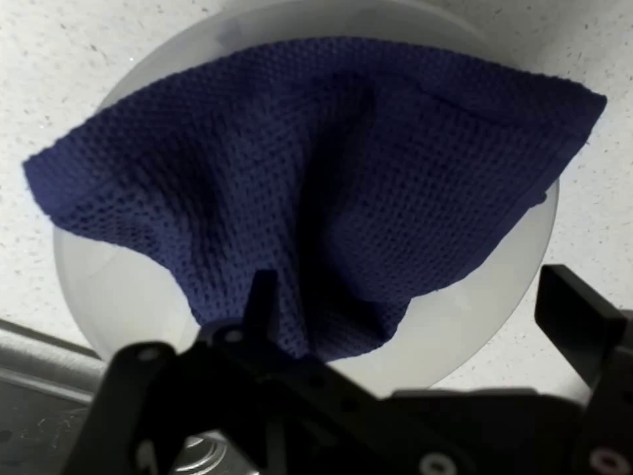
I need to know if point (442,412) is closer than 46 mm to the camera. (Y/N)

N

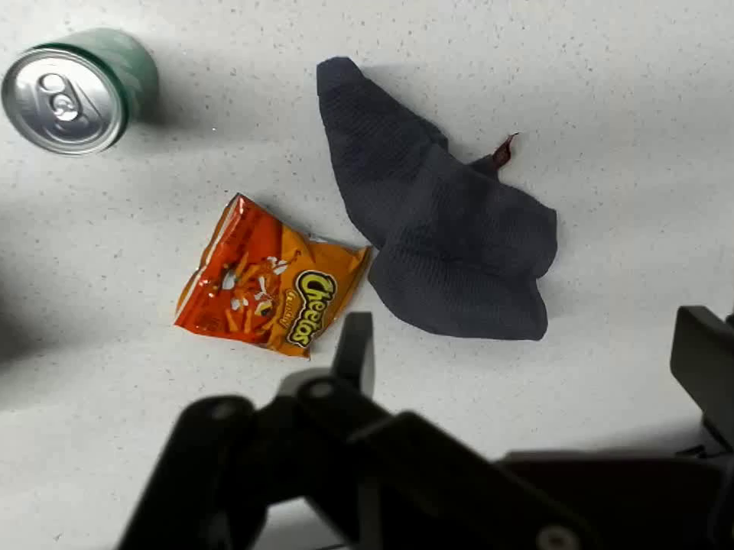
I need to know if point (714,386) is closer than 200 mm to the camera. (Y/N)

Y

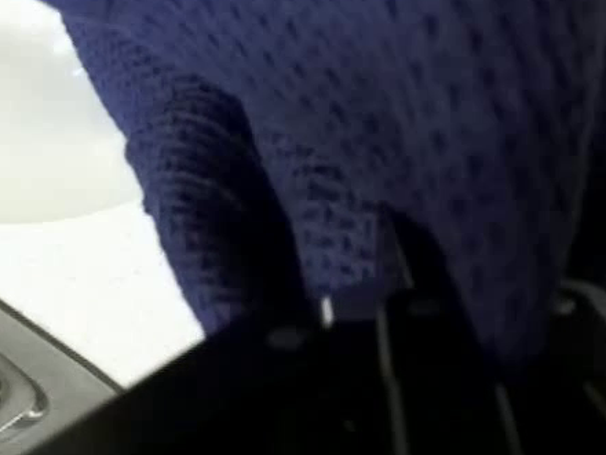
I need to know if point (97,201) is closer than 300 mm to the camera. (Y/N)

N

